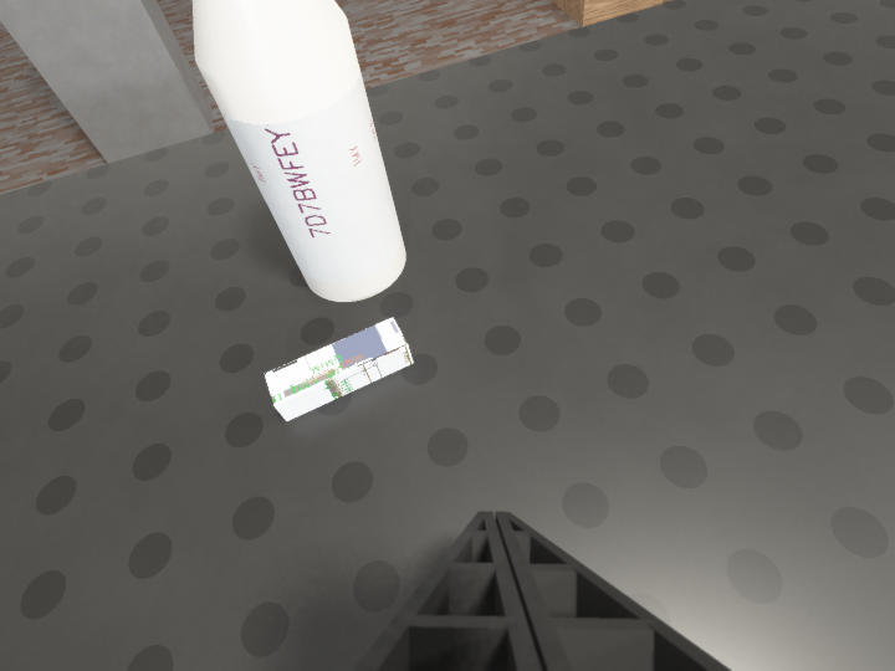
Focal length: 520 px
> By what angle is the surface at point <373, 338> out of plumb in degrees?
90
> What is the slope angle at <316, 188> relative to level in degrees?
90
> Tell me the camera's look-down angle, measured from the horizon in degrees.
54
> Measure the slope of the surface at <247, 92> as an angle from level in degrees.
90
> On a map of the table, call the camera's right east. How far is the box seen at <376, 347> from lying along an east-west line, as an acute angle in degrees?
25
